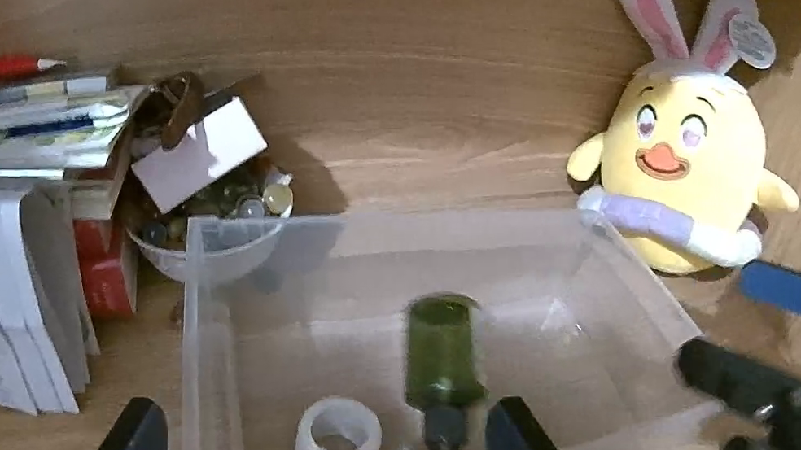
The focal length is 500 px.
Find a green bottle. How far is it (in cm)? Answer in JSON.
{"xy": [442, 381], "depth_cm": 23.1}
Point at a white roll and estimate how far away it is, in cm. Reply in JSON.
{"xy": [343, 417], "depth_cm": 22.7}
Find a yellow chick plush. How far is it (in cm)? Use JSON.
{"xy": [677, 157], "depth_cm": 30.9}
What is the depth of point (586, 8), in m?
0.336
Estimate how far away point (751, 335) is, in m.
0.319
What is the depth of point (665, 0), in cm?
29.9
